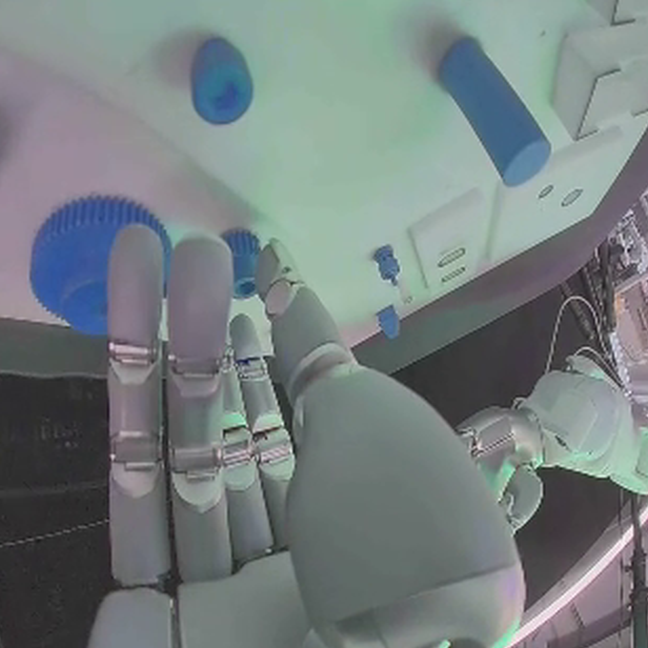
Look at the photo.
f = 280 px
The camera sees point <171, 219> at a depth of 4.2 inches.
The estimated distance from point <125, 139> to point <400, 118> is 3.9 inches.
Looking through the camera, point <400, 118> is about 4.0 inches away.
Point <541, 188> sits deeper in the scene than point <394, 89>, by 2.9 inches.
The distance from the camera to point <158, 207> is 3.9 inches.
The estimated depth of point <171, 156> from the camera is 3.4 inches.
